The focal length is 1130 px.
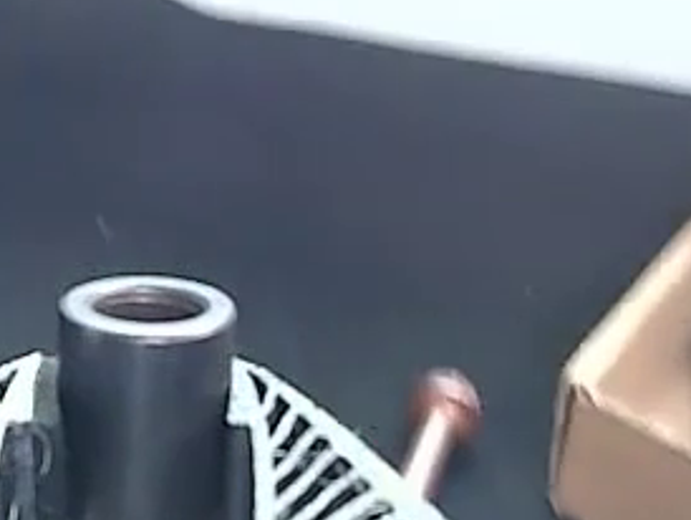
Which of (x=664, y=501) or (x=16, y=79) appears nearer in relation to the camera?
(x=664, y=501)

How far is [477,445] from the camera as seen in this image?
1.000 ft

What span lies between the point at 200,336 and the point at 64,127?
0.334 m

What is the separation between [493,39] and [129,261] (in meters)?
0.209

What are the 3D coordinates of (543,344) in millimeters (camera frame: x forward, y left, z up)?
(339, -56, -24)

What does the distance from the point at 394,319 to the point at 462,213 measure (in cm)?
6.4

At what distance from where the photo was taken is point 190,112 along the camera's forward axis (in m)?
0.450

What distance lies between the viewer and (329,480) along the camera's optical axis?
11.7 cm

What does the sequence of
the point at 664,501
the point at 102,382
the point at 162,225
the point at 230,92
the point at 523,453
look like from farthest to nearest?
the point at 230,92 > the point at 162,225 > the point at 523,453 > the point at 664,501 > the point at 102,382

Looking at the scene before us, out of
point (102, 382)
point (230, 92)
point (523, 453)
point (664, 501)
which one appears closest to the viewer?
point (102, 382)

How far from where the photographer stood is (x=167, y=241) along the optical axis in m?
0.377

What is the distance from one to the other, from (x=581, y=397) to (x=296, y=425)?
0.490 ft

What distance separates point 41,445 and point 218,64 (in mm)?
377

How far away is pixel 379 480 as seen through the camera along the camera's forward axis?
0.112 metres

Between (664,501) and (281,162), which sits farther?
(281,162)

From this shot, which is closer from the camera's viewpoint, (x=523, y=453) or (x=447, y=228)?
(x=523, y=453)

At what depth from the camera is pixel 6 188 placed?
1.313 feet

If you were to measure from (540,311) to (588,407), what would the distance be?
9.0 cm

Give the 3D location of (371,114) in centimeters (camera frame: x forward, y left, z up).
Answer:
(45.0, -1.0, 5.7)

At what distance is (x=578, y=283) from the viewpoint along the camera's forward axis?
362 mm

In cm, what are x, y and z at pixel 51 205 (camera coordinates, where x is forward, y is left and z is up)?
(39.1, 10.3, 1.9)

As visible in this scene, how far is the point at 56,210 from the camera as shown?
39.0 cm

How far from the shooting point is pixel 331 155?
42.3cm
